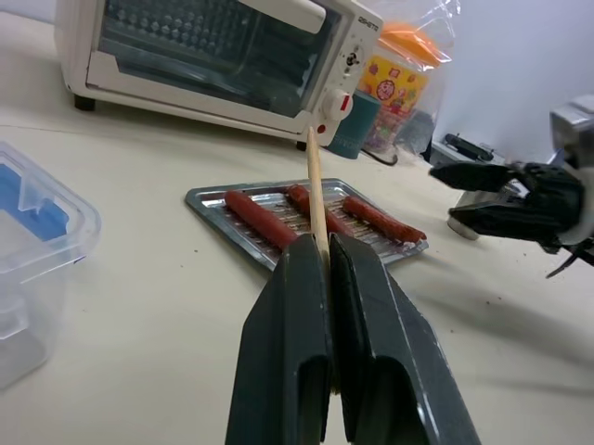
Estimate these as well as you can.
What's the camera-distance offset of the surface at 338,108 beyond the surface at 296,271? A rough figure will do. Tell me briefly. Roughly 39 cm farther from the camera.
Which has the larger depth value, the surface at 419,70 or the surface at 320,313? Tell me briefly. Farther: the surface at 419,70
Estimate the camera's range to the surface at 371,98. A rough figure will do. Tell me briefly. Close to 58 cm.
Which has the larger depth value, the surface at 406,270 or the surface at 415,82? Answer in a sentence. The surface at 415,82 is farther.
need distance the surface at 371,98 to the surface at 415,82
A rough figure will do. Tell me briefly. Roughly 11 cm.
